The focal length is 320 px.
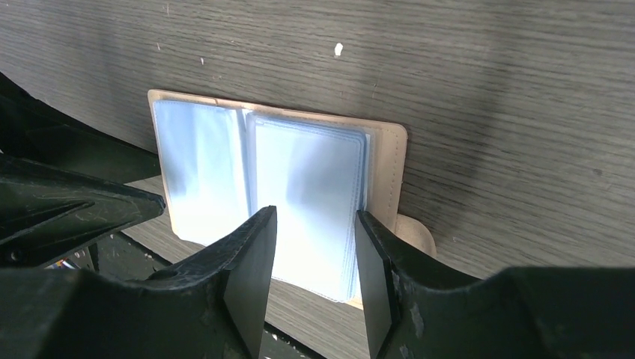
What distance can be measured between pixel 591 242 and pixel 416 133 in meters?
0.07

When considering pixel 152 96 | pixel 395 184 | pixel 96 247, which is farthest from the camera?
pixel 96 247

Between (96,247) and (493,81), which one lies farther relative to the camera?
(96,247)

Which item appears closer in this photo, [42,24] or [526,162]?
[526,162]

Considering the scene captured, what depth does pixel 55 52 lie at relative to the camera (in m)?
0.24

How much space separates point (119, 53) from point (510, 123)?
223 millimetres

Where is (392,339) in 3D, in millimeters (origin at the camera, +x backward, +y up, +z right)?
(-75, -37, 17)

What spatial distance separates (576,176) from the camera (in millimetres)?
107

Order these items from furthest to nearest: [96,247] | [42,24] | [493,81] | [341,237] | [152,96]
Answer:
1. [96,247]
2. [42,24]
3. [152,96]
4. [341,237]
5. [493,81]

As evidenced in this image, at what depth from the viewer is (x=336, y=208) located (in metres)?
0.16

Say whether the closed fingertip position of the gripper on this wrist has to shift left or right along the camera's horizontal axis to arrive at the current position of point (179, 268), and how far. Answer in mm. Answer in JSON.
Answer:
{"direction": "left", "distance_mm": 32}

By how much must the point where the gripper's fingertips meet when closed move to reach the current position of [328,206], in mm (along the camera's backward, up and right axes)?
(-11, 4, 8)

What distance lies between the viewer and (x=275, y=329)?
0.763ft

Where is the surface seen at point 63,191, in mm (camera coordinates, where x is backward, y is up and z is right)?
(-158, -6, -127)

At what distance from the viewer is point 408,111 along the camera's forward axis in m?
0.13

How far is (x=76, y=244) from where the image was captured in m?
0.18

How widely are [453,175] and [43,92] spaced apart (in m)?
0.33

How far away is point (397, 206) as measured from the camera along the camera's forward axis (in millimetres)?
145

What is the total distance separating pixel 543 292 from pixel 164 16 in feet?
0.67

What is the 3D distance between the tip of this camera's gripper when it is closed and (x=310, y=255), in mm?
37

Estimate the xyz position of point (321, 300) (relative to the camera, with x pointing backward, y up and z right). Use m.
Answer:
(-0.195, -0.072, 0.001)

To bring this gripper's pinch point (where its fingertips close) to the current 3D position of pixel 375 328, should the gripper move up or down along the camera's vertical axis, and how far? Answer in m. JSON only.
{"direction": "down", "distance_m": 0.027}

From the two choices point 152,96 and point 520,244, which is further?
point 152,96

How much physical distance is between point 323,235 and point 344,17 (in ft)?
0.33

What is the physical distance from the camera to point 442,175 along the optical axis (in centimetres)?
13.0

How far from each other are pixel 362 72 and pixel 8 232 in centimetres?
18.2

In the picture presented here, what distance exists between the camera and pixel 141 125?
0.22 m
